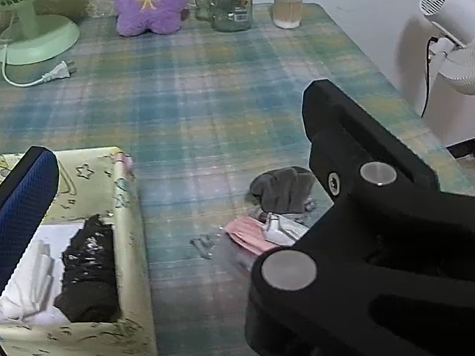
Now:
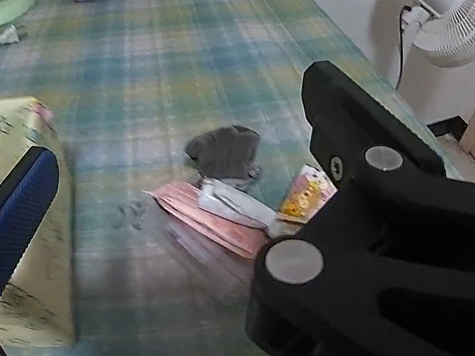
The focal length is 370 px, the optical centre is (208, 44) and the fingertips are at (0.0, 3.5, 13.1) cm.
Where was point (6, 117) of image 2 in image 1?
[89, 165]
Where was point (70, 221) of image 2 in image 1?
[145, 254]
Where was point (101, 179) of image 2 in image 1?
[168, 215]
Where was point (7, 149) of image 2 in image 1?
[85, 192]
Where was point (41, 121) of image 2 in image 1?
[125, 169]
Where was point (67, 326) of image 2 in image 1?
[154, 348]
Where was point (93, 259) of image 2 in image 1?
[168, 287]
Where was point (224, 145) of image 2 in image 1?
[285, 184]
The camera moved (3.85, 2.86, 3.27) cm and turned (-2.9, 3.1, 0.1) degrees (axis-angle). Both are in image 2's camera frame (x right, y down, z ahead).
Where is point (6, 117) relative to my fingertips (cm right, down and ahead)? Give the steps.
In image 1: (89, 165)
Lens distortion: too large to triangulate
Depth ≈ 24.2 cm
Right of the camera ≈ -15.0 cm
Down from the camera ≈ 5.4 cm
From the fingertips = (right, down, depth) - fingertips = (-15.0, 5.4, 24.2) - (0.0, 3.5, 13.1) = (-15.0, 1.9, 11.1) cm
Would the fingertips close on that exact spot? no
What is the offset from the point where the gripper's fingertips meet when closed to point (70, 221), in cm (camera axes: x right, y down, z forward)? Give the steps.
In image 1: (145, 254)
Lens distortion: too large to triangulate
Depth ≈ 25.2 cm
Right of the camera ≈ -10.8 cm
Down from the camera ≈ 13.9 cm
From the fingertips = (right, down, depth) - fingertips = (-10.8, 13.9, 25.2) - (0.0, 3.5, 13.1) = (-10.8, 10.4, 12.1) cm
Would the fingertips close on that exact spot? no
